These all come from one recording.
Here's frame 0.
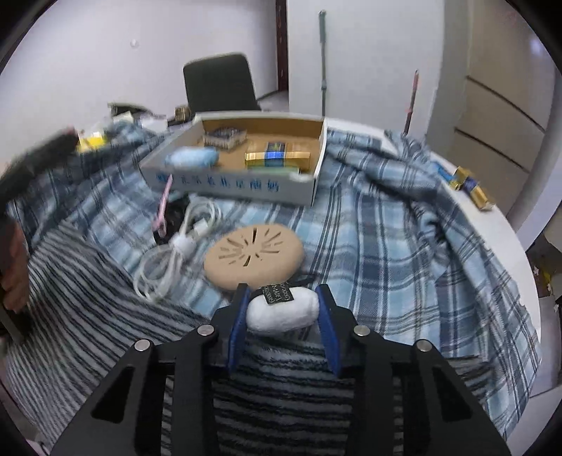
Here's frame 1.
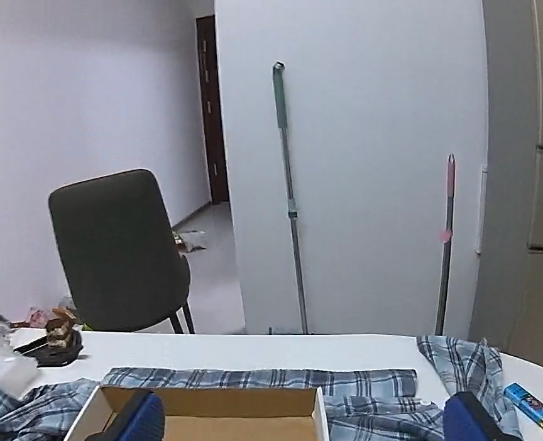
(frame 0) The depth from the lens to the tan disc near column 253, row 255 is 16.3 centimeters.
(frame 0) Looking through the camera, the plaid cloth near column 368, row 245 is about 20.1 centimeters away.
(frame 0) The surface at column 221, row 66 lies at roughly 82.3 centimeters from the camera.
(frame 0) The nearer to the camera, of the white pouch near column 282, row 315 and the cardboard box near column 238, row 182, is the white pouch.
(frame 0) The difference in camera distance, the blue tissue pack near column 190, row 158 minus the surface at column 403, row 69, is -55.1 centimeters.
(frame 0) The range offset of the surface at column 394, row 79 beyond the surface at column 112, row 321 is 76.8 centimeters.
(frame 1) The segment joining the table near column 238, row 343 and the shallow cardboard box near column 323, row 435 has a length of 24.1 centimeters.
